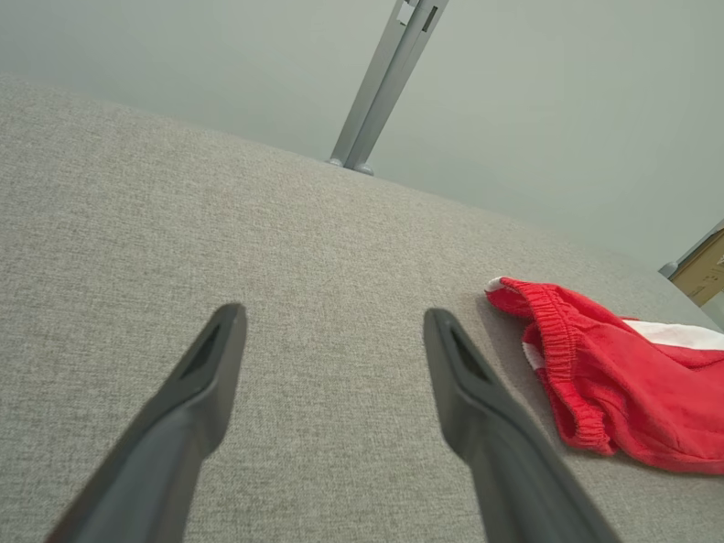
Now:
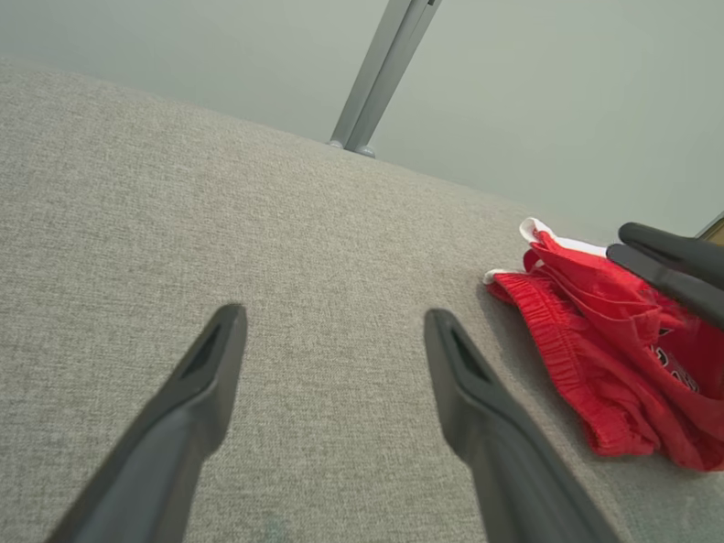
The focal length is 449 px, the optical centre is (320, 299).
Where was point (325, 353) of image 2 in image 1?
[319, 349]
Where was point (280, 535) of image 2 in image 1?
[276, 503]
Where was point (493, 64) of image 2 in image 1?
[485, 86]
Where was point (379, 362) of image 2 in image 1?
[368, 357]
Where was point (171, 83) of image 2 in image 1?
[178, 105]
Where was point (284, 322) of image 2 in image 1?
[282, 321]
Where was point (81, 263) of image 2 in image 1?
[101, 266]
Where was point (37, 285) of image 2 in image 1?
[64, 284]
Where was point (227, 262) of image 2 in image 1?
[231, 267]
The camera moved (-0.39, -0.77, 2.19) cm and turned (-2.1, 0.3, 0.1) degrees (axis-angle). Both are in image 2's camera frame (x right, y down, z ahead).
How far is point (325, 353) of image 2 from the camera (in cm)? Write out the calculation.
In image 1: (319, 349)
Lens distortion: small
With the camera's turn undone = (319, 349) rotated by (2.1, -0.3, -0.1) degrees = (317, 332)
Shift in y = 332 - 353 = -21 px
Pixels from centre = 332 - 299 = 33 px
Depth = (focal length * move down - pixels from centre * move ahead) / shift = (449 * (-0.77) - 33 * 2.19) / (-21) = (-345.73 - 72.27) / (-21) = -418 / (-21) = 19.9 cm
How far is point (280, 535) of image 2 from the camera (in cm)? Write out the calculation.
In image 1: (276, 503)
Lens distortion: small
With the camera's turn undone = (276, 503) rotated by (2.1, -0.3, -0.1) degrees = (275, 484)
Shift in y = 484 - 535 = -51 px
Pixels from centre = 484 - 299 = 185 px
Depth = (focal length * move down - pixels from centre * move ahead) / shift = (449 * (-0.77) - 185 * 2.19) / (-51) = (-345.73 - 405.15) / (-51) = -750.88 / (-51) = 14.7 cm
